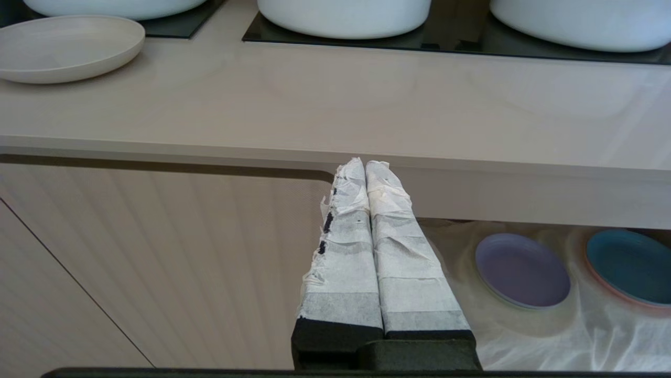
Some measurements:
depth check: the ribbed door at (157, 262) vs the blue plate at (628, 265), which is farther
the blue plate
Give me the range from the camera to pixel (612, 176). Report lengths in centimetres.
about 36.0 centimetres
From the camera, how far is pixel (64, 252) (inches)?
about 18.3 inches
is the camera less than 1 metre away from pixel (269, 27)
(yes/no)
yes
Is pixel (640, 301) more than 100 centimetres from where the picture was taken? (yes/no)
no
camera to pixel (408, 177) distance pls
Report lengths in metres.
about 0.365 metres
